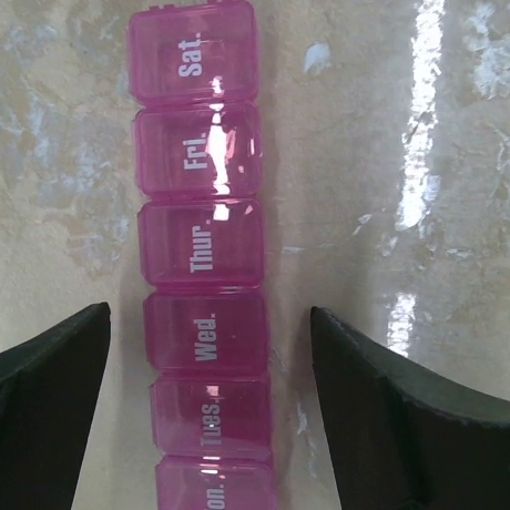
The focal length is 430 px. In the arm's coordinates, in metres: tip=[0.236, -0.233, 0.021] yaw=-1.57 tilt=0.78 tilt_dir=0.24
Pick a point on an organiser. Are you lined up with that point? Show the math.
Organiser: pixel (193, 55)
Spot straight below the gripper: (209, 318)
Error right in the image ≈ -0.002 m
Error up in the image ≈ 0.082 m
Image right, in the arm's axes = (cos(yaw), sin(yaw)) = (cos(-1.57), sin(-1.57)) = (0.001, -1.000)
Image up, in the arm's axes = (-sin(yaw), cos(yaw)) = (1.000, 0.001)
Move = error right × image right + error up × image up = -0.002 × (0.001, -1.000) + 0.082 × (1.000, 0.001) = (0.082, 0.002) m
Target = tip + move = (0.236, -0.233) + (0.082, 0.002) = (0.318, -0.231) m
Length of the move = √(0.082² + 0.002²) = 0.082 m
Lined up (within 0.02 m)? 0.082 ≥ 0.02, so no
